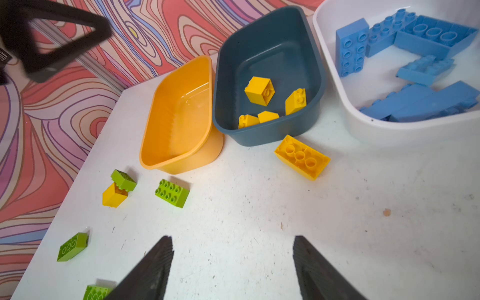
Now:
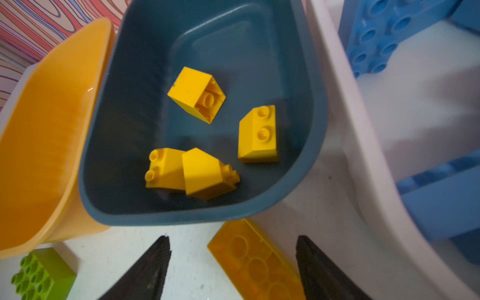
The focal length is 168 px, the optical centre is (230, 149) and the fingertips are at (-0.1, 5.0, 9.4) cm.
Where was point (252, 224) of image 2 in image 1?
[297, 139]
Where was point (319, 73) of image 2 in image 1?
[323, 69]
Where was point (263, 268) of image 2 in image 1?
[303, 154]
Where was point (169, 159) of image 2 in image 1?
[249, 119]
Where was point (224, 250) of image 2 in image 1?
[283, 151]
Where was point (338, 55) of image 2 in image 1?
[331, 65]
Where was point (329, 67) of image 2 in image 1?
[327, 67]
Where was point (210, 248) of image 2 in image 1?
[276, 152]
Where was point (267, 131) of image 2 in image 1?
[302, 98]
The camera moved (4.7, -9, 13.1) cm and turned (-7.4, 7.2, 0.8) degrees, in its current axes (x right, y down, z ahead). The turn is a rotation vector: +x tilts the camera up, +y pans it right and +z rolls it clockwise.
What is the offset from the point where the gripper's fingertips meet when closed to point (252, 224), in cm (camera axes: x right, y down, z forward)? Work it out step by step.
Match in image 1: (297, 139)
Lens distortion: small
With the camera's turn undone = (297, 139) rotated by (7.4, -7.2, -0.8) degrees = (274, 117)
Parallax in y = 117 - 224 = -107 px
Pixels from centre = 117 - 149 = -32 px
Depth = (focal length × move down - pixels from centre × move ahead) / parallax = (168 × (-9) - (-32) × 13.1) / (-107) = (-1512 - (-419.2)) / (-107) = -1092.8 / (-107) = 10.2 cm
Right of the camera ≈ 1.4 cm
Down from the camera ≈ 4.3 cm
Offset = (right, down, depth) - fingertips = (1.4, 4.3, 10.2) - (-0.1, 5.0, 9.4) = (1.5, -0.7, 0.8) cm
If I closed now, would that point be between the fingertips? maybe
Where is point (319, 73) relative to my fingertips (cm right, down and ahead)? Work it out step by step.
Match in image 1: (323, 69)
Lens distortion: small, but non-square pixels can throw off triangulation
Depth by eye ≈ 7.7 cm
Right of the camera ≈ 4.1 cm
Down from the camera ≈ -3.3 cm
Offset = (right, down, depth) - fingertips = (4.1, -3.3, 7.7) - (-0.1, 5.0, 9.4) = (4.2, -8.3, -1.7) cm
If I closed now, would that point be between the fingertips? no
